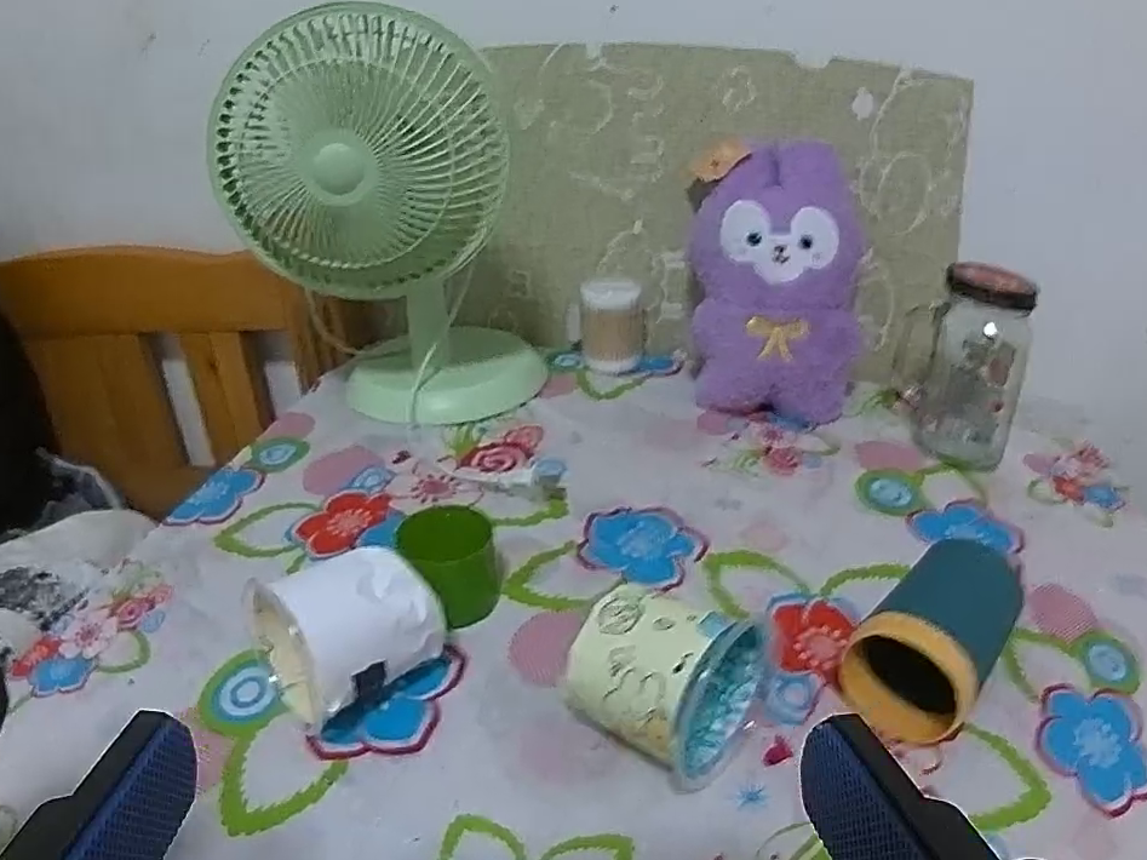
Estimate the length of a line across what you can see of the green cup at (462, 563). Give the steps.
Actual span: about 6.6 cm
Endpoints: (424, 509), (493, 608)
Span in the image = sqrt((493 - 424)^2 + (608 - 509)^2) = 121 px
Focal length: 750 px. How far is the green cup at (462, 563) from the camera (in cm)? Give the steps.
Depth = focal length * actual span / span in the image = 750 * 6.6 / 121 = 40.9 cm
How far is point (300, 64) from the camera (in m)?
0.42
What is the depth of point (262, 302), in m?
0.73
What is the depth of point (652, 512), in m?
0.47
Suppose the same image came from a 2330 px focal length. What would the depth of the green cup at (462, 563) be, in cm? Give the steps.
Depth = focal length * actual span / span in the image = 2330 * 6.6 / 121 = 127.1 cm
